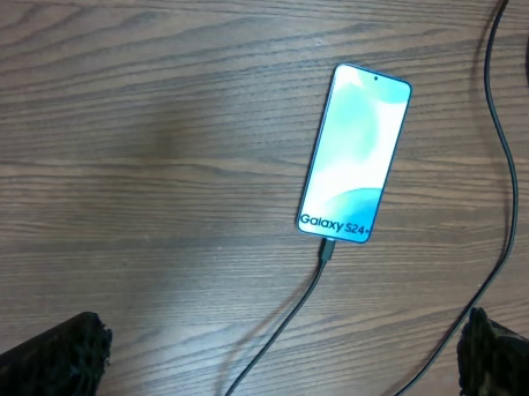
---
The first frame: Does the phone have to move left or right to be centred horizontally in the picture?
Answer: left
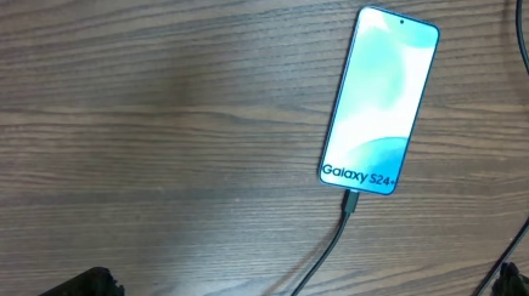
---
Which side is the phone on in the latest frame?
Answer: right
